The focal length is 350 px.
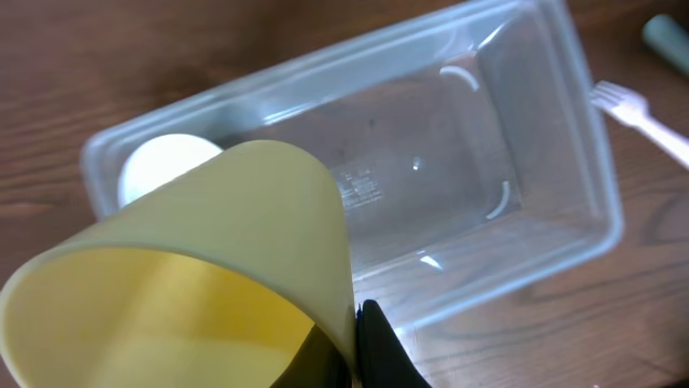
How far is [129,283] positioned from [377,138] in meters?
0.245

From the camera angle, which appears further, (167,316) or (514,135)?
(514,135)

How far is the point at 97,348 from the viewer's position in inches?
3.61

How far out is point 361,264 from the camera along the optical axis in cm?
32.6

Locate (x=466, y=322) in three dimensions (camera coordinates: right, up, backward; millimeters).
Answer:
(116, -125, -340)

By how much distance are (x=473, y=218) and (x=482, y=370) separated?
0.154 metres

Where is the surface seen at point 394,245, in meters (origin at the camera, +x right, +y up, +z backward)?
(0.043, -0.047, -0.327)

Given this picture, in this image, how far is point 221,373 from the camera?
0.107 m

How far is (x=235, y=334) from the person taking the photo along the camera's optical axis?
0.383 feet

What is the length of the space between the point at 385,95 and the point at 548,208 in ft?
0.625

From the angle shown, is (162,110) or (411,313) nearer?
(162,110)

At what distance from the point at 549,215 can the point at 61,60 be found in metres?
0.458

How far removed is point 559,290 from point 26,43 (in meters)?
0.528

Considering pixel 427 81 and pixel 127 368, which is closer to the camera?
pixel 127 368

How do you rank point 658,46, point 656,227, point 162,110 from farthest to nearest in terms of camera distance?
point 656,227 → point 658,46 → point 162,110

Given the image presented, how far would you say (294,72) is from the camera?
214mm

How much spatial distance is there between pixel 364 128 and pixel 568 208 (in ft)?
0.702

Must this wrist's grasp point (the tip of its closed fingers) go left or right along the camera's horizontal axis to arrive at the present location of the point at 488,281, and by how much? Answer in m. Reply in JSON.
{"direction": "right", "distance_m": 0.097}

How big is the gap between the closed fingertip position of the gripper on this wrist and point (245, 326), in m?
0.043

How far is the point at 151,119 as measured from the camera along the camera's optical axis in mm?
208

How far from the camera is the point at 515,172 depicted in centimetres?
32.9

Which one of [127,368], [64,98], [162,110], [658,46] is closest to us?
[127,368]

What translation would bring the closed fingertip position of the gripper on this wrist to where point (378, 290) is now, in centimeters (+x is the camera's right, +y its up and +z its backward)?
(3.0, -5.6, -23.4)

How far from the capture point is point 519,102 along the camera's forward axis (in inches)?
12.72

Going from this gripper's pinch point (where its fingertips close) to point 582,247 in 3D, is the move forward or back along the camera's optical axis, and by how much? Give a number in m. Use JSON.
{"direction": "forward", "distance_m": 0.142}

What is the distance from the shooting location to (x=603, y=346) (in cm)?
35.4

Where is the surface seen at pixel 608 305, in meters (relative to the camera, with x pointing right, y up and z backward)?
(0.264, -0.112, -0.350)
